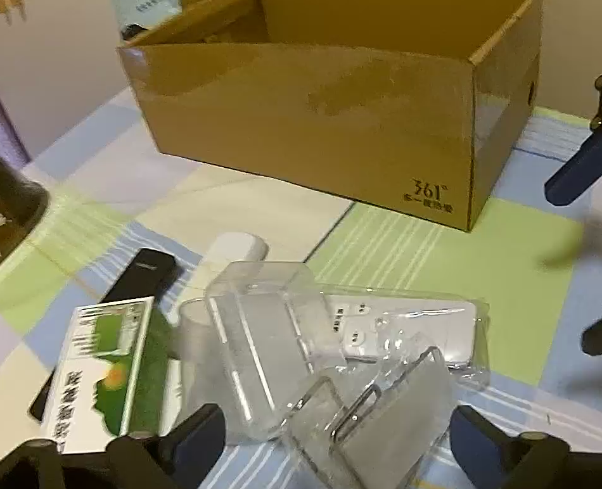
- Depth estimate for pixel <443, 63>, please. Reply in plain English.
- The depth is 9.5 inches.
- If I'm looking through this camera, how far away is pixel <102, 99>? Reply in plain English.
- Somewhere near 33.1 inches.
- At what distance from the camera does pixel <452, 247> appear? Reply in plain English.
- The camera is 12.3 inches from pixel <452, 247>.
- Is pixel <107, 139> more distant from the camera than 11 inches?
- yes
- Find out if pixel <598, 326> is farther than 10 inches from the camera
- no
- Say the depth of pixel <454, 294>. Reply in plain English.
- It's about 11.1 inches away.
- From this vantage point, how far off is pixel <171, 301>? Reply in plain English.
- Estimated at 12.9 inches.
